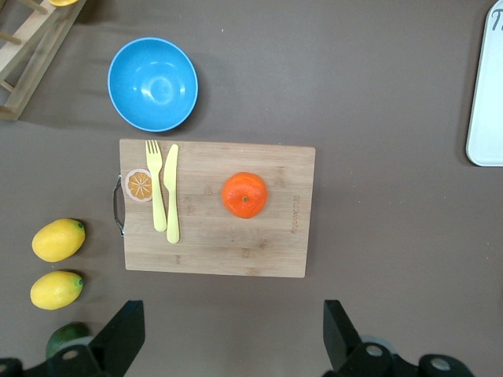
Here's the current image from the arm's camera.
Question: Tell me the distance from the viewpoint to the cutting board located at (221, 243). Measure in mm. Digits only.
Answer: 549

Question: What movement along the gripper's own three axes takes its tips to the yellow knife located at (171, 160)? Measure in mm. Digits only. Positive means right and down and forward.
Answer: (-130, -84, +361)

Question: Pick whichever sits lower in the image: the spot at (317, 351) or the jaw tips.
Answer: The spot at (317, 351).

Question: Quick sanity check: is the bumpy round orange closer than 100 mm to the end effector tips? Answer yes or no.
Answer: No.

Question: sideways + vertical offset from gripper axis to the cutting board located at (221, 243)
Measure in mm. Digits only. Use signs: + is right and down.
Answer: (-49, +65)

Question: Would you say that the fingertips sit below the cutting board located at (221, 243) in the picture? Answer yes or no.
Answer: Yes.

